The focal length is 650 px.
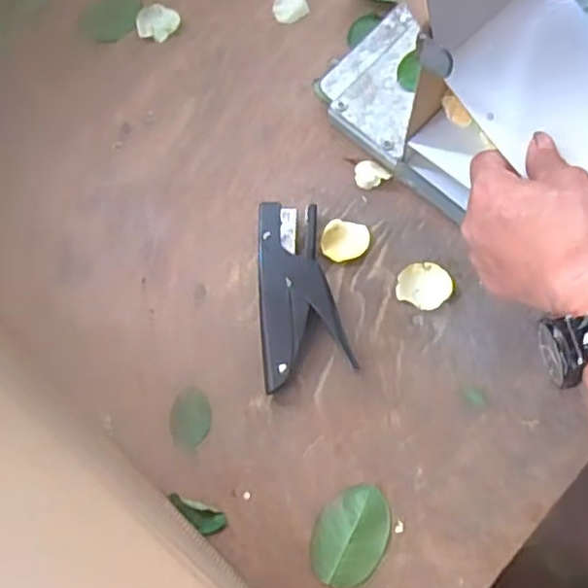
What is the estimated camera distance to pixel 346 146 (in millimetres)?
567

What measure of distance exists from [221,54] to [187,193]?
0.143m

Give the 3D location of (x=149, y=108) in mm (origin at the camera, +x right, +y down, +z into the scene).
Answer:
(-132, -169, 591)

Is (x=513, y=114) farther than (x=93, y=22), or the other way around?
(x=93, y=22)

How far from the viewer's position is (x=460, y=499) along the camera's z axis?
0.488m

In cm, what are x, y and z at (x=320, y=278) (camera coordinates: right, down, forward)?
(2.1, -1.2, 52.1)

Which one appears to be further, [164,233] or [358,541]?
[164,233]

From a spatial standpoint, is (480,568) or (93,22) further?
(93,22)

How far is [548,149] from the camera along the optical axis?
417 millimetres

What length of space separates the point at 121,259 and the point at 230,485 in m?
0.209

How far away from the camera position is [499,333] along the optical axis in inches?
20.53

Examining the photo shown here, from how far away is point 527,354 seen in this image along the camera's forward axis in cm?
51.4

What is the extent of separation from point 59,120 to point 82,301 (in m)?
0.178

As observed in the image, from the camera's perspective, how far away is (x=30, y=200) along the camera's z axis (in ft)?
1.882

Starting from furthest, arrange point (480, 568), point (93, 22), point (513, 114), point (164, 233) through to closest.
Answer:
point (93, 22) > point (164, 233) > point (480, 568) > point (513, 114)

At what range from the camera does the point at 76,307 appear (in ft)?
1.797

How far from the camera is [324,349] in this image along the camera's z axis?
0.524 meters

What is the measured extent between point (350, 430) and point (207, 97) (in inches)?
12.62

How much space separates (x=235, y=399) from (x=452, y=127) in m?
0.273

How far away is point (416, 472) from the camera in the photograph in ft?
1.623

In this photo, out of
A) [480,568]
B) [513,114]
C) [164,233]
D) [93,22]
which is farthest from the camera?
[93,22]

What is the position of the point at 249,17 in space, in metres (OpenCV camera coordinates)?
(-0.042, -0.260, 0.610)

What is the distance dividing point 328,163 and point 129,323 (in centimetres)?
21.8
